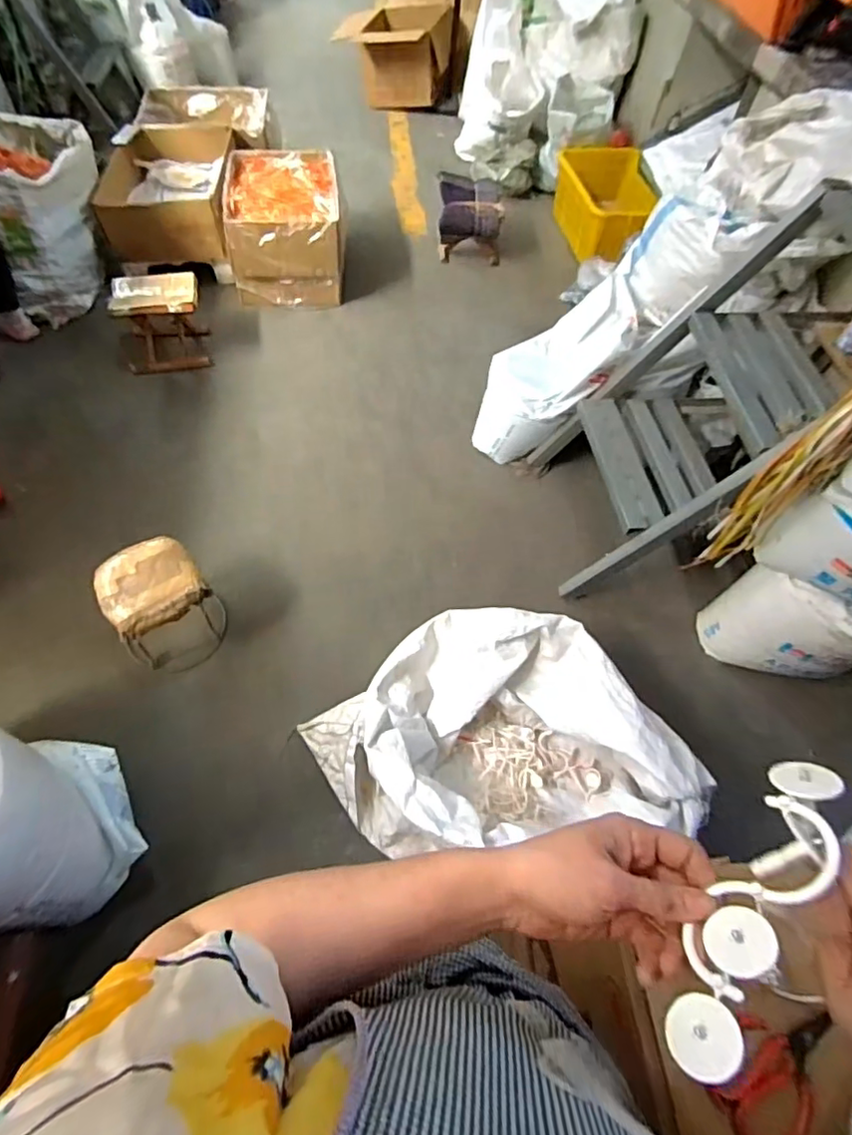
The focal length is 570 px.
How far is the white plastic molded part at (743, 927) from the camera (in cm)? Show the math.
Endpoints: (831, 769), (681, 1071)
Physical size ~ 18.0 cm
Size in pixels = sqrt((831 - 681)**2 + (1071 - 769)**2) = 337 px
Depth = focal length * physical size / size in pixels = 570 * 18.0 / 337 = 30.4 cm
